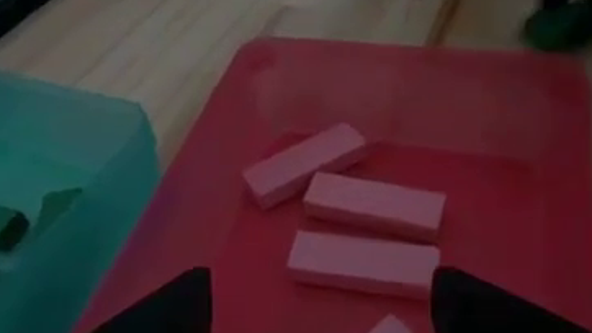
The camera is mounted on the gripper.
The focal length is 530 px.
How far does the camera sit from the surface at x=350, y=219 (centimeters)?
29.4 centimeters.
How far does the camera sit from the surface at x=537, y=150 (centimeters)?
31.2 centimeters.
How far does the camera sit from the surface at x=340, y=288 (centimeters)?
27.4 centimeters.
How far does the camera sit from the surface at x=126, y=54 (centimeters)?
46.1 centimeters.
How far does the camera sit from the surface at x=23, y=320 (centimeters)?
24.5 centimeters.
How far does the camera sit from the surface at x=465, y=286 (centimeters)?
9.4 centimeters.
